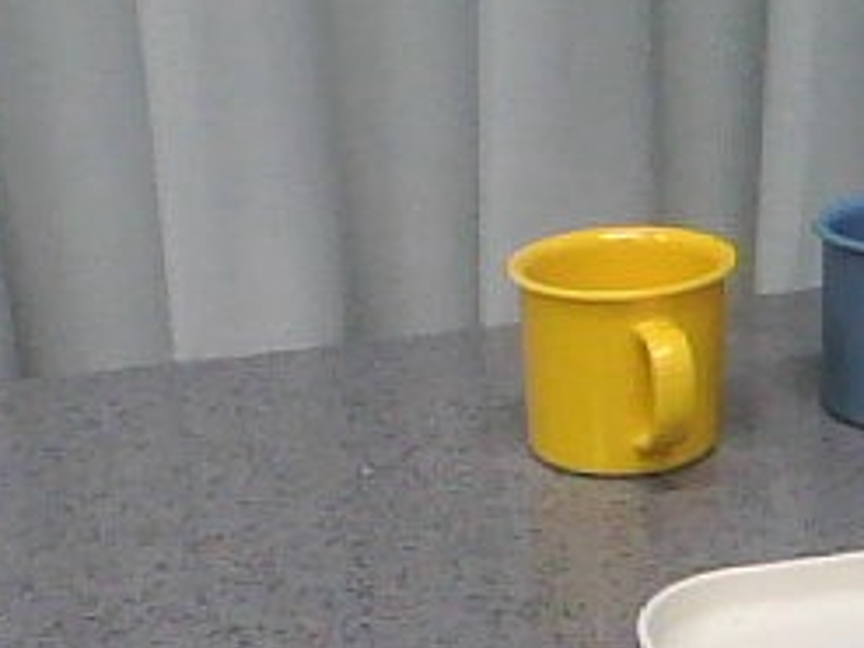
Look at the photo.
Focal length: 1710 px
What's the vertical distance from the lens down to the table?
~238 millimeters

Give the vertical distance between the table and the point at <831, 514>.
~0 millimeters

